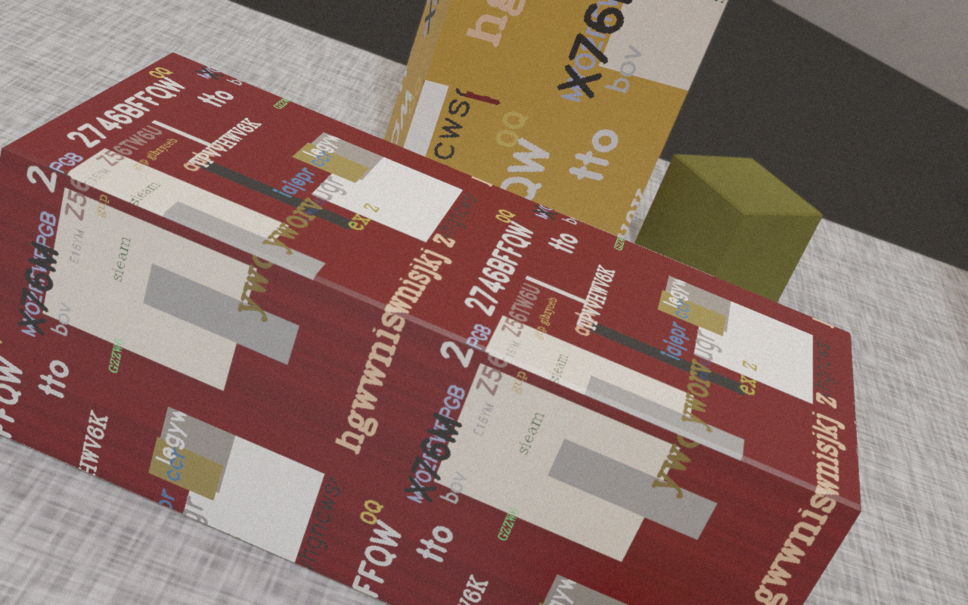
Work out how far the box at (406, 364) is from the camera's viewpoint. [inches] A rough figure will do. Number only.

10

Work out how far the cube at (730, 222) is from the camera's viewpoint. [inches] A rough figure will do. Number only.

18

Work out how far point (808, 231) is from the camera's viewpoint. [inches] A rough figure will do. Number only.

18

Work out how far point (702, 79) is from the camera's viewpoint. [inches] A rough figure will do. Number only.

114

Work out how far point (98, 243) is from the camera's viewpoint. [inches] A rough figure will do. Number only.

10

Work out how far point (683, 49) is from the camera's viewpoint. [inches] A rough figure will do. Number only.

17

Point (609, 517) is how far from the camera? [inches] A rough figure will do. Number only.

10

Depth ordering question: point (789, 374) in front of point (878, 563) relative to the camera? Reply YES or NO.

YES.

